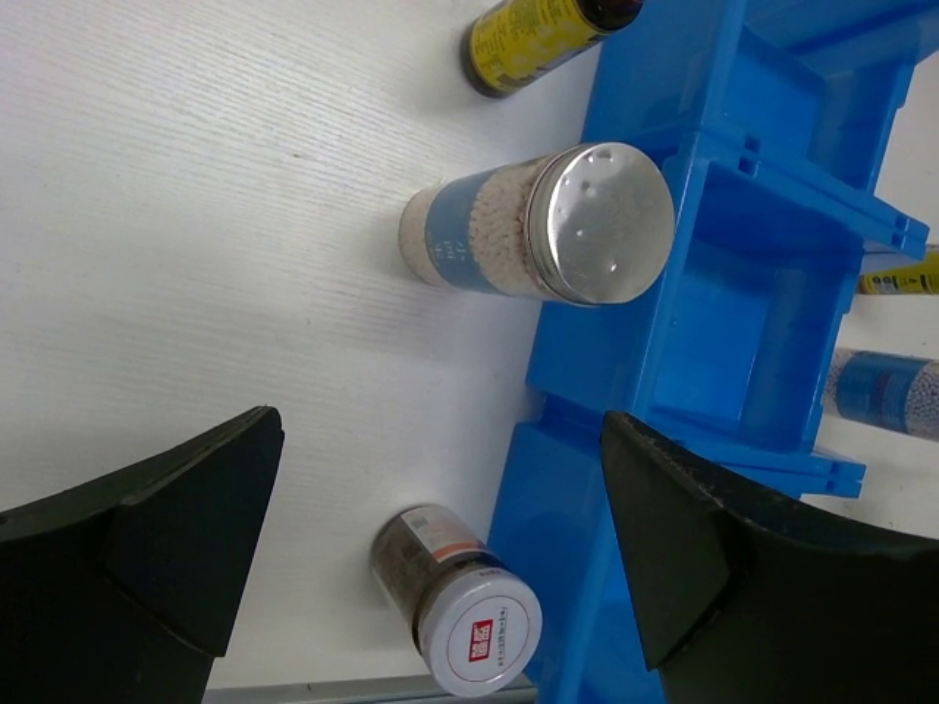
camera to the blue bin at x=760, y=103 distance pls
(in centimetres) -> Approximately 42.0 cm
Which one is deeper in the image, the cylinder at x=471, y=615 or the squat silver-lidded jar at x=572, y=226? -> The cylinder
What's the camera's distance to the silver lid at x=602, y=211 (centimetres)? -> Approximately 19.9 cm
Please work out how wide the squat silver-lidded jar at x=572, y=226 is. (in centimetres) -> Approximately 5.1 cm
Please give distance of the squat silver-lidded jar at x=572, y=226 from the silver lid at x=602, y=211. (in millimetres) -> Approximately 13 mm
